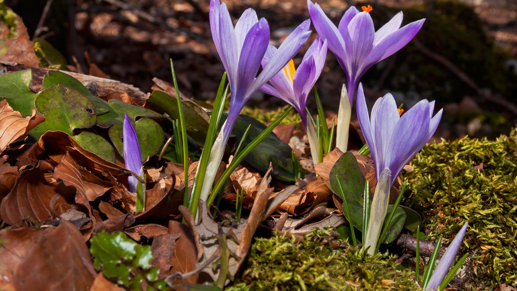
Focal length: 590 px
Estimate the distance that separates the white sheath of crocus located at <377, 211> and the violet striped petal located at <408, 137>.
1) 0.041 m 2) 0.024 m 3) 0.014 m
1) 0.041 m
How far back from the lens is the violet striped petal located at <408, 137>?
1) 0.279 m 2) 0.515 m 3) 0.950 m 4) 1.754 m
1) 0.279 m
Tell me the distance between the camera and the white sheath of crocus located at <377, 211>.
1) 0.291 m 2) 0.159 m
1) 0.291 m
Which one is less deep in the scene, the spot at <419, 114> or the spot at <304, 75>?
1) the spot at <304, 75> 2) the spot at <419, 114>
2) the spot at <419, 114>
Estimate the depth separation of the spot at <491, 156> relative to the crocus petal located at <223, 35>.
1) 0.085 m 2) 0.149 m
2) 0.149 m
